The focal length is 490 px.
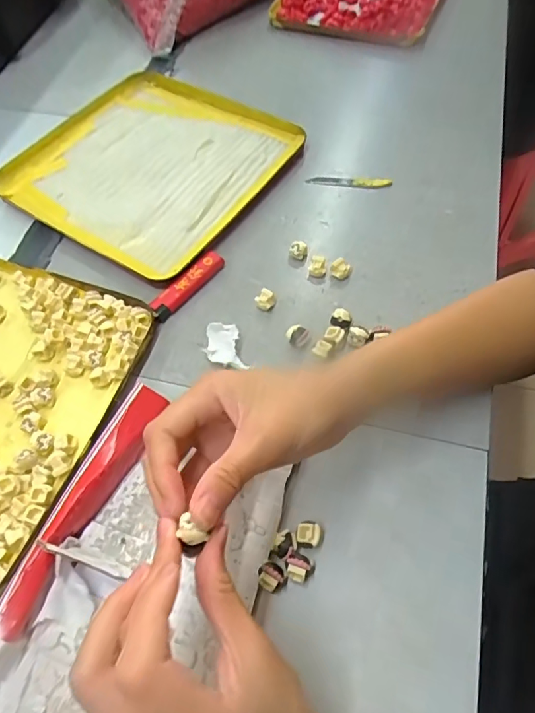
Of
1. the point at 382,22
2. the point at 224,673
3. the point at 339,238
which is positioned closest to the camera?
the point at 224,673

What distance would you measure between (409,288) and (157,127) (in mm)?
320

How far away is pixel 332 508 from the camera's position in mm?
324

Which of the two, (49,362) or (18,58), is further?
(18,58)

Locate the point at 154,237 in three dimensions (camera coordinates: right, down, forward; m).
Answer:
(-0.105, -0.110, 0.457)

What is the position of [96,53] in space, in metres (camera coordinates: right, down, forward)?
(-0.217, -0.385, 0.627)

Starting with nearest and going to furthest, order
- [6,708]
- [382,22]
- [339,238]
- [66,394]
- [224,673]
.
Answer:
[224,673] → [6,708] → [66,394] → [339,238] → [382,22]

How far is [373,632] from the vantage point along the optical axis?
0.29 meters

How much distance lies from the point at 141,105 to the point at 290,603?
52.6 centimetres

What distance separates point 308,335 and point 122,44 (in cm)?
49.9

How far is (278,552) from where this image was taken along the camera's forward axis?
30.2 centimetres

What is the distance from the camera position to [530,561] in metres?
0.36

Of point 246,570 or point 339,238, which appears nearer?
point 246,570

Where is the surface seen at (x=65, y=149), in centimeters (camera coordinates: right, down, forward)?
(-21.0, -21.5, 51.2)

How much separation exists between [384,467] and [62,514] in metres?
0.21

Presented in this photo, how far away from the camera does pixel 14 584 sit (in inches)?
11.13

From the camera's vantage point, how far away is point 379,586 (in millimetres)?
303

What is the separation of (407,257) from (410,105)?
0.839ft

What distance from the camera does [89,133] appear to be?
0.53 meters

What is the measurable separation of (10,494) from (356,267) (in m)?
0.31

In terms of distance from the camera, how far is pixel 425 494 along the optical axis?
1.079ft

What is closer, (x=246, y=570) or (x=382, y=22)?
(x=246, y=570)

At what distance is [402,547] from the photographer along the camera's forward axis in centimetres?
31.5
